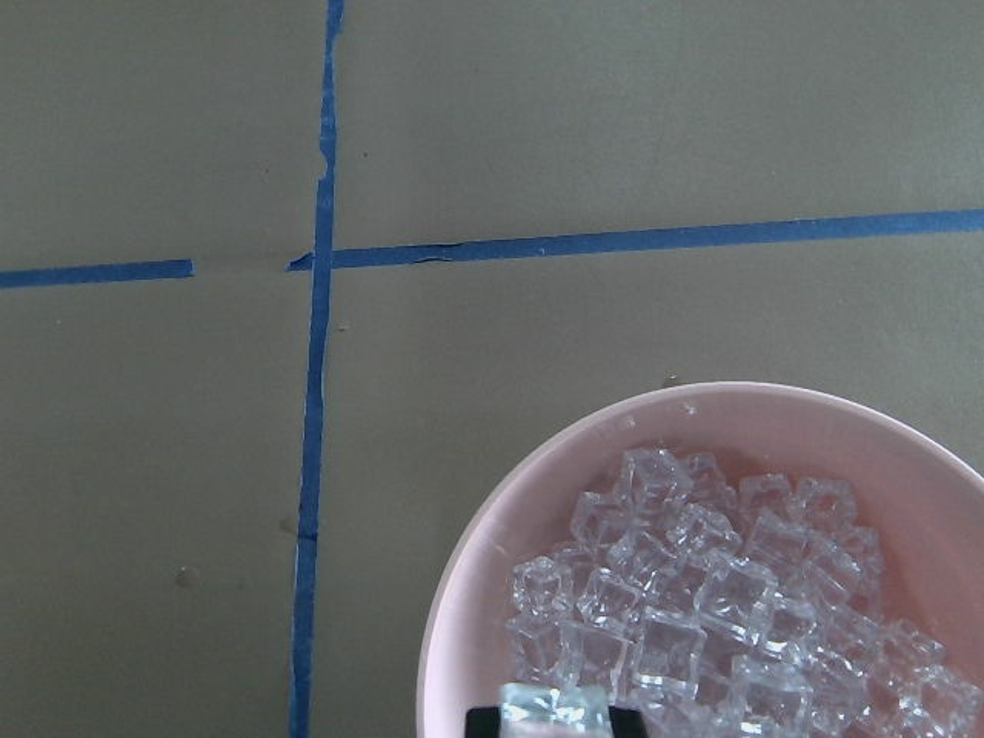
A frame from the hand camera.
Set the gripper width for the ice seen at (541, 580): how wide is it? Reply in plain English. 22 mm, roughly.
Camera-to-ice seen at (541, 580) range? Reply in plain English. I'd estimate 283 mm.
Depth of the pink bowl from the viewer? Reply in plain English. About 240 mm.
